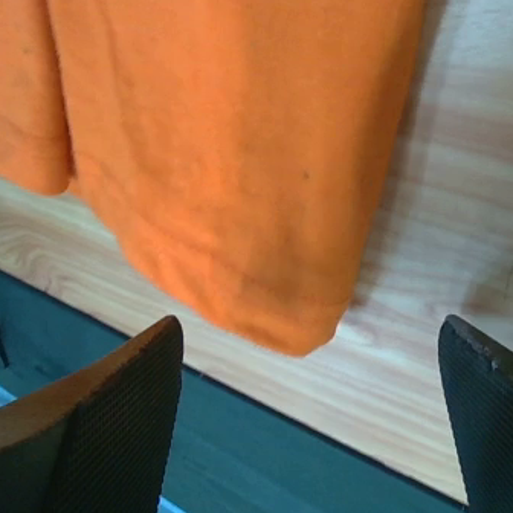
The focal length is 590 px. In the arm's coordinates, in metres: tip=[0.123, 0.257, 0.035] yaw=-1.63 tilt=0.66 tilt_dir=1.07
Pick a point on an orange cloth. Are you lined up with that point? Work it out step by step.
Orange cloth: pixel (190, 57)
Spot straight below the gripper: (338, 313)
Error right in the picture ~ -0.046 m
Error up in the picture ~ 0.059 m
Picture right, in the arm's axes = (cos(yaw), sin(yaw)) = (cos(-1.63), sin(-1.63)) = (-0.059, -0.998)
Picture up, in the arm's axes = (-sin(yaw), cos(yaw)) = (0.998, -0.059)
Move = error right * picture right + error up * picture up = -0.046 * (-0.059, -0.998) + 0.059 * (0.998, -0.059) = (0.062, 0.042) m
New position = tip + move = (0.123, 0.257) + (0.062, 0.042) = (0.185, 0.299) m
Length of the move = sqrt(0.062**2 + 0.042**2) = 0.075 m
Lined up (within 0.02 m)? 0.075 >= 0.02, so no
